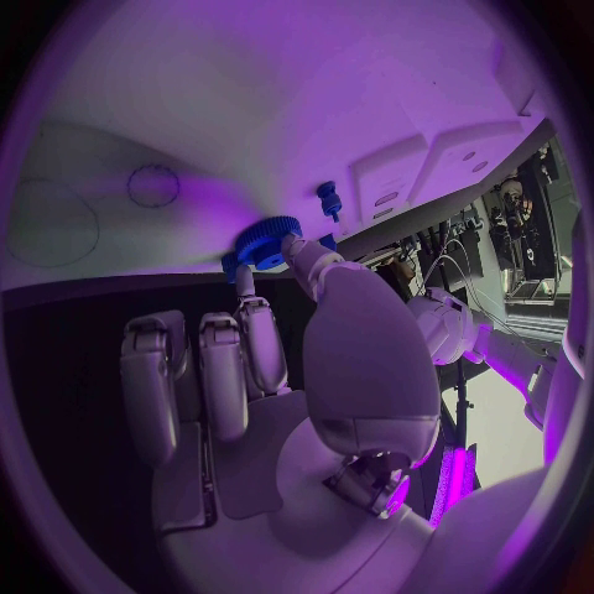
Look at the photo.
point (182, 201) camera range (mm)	66
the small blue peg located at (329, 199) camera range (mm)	101
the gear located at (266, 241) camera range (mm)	126
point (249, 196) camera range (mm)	86
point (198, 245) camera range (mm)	110
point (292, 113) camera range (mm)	48
